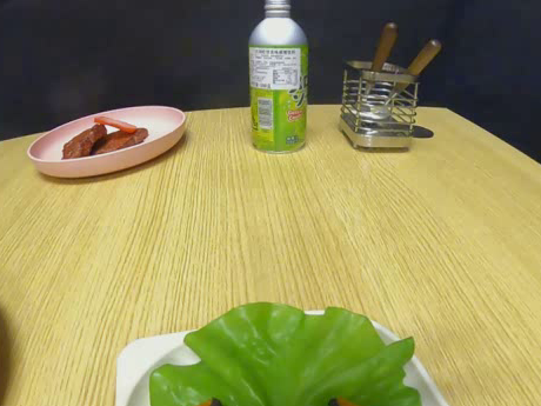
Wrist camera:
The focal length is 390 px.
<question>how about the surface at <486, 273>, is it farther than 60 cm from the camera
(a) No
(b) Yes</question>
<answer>a</answer>
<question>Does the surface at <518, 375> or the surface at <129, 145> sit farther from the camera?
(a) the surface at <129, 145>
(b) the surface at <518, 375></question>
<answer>a</answer>
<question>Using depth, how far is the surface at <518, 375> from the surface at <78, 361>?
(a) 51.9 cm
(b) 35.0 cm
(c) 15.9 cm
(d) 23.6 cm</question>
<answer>d</answer>
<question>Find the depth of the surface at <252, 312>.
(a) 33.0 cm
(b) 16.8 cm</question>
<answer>b</answer>
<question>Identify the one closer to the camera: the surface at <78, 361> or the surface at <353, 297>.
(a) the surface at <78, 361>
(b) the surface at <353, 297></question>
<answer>a</answer>
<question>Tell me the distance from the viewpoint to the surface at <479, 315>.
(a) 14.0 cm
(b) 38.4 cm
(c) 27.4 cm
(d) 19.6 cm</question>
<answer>d</answer>
